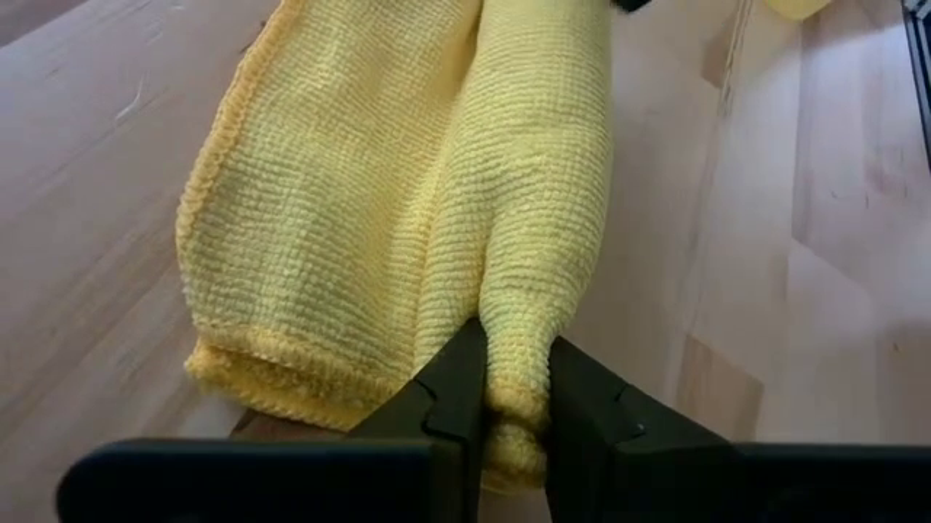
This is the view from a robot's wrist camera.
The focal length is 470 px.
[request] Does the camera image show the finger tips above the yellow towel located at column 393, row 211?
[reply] No.
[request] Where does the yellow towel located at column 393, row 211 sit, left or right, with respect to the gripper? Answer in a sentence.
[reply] Relative to the end effector, the yellow towel located at column 393, row 211 falls on the left.
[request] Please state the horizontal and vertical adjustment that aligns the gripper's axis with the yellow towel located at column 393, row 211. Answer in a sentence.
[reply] To line the gripper up with the yellow towel located at column 393, row 211 in its own frame, it should move 2.9 cm left and 2.8 cm up.
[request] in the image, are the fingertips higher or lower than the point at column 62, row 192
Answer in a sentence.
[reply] The fingertips are lower in the image.
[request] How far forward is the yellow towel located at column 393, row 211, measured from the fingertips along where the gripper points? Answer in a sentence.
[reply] Projected onto the approach axis, the distance from the fingertips to the yellow towel located at column 393, row 211 comes to 2.0 cm.
